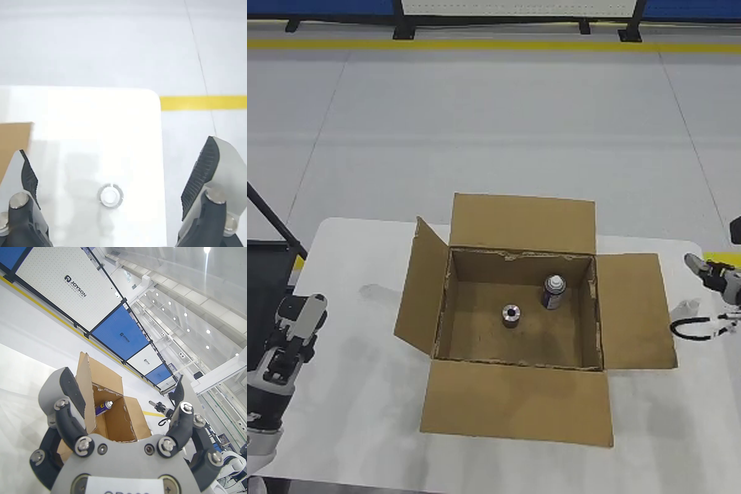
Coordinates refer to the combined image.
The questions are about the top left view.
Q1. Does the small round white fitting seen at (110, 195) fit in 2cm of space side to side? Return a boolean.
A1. false

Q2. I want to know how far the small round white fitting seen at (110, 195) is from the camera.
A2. 13.6in

